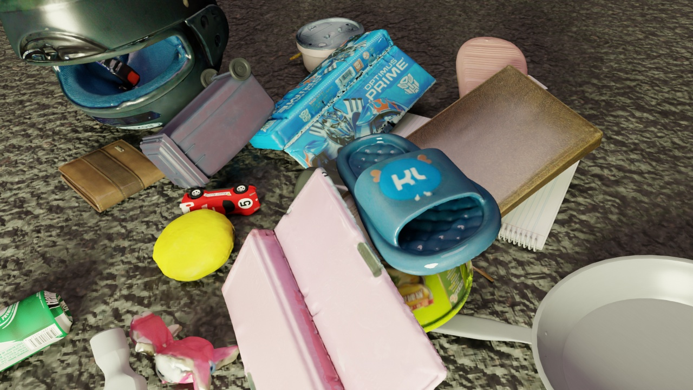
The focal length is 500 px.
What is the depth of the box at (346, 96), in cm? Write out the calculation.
Edges: (255, 148), (387, 32)
Physical size ≈ 24.6 cm
Size in the image = √((387 − 255)² + (148 − 32)²) = 176 px
Distance = focal length × physical size / size in the image = 500 × 24.6 / 176 = 69.9 cm
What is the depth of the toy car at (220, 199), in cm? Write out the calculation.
Edges: (181, 201), (260, 204)
Physical size ≈ 9.7 cm
Size in the image = √((260 − 181)² + (204 − 201)²) = 79 px
Distance = focal length × physical size / size in the image = 500 × 9.7 / 79 = 61.4 cm
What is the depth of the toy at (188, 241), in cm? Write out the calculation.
Edges: (154, 245), (233, 245)
Physical size ≈ 9.0 cm
Size in the image = 233 − 154 = 79 px
Distance = focal length × physical size / size in the image = 500 × 9.0 / 79 = 57.0 cm
